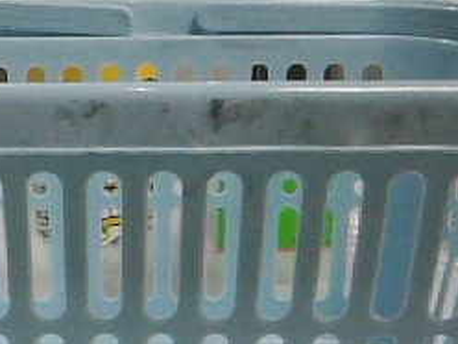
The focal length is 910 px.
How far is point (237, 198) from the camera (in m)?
0.288
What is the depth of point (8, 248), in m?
0.298
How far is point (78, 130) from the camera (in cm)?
26.1
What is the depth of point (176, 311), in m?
0.308
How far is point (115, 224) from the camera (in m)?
0.294
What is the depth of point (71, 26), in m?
0.462
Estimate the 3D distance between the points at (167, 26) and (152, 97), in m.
0.226
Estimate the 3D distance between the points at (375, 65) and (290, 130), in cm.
22.8
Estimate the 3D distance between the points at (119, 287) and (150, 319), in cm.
1.6
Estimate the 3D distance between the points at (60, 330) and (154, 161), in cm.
6.8
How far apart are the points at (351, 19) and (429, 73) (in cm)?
4.8
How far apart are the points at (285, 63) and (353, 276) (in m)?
0.197
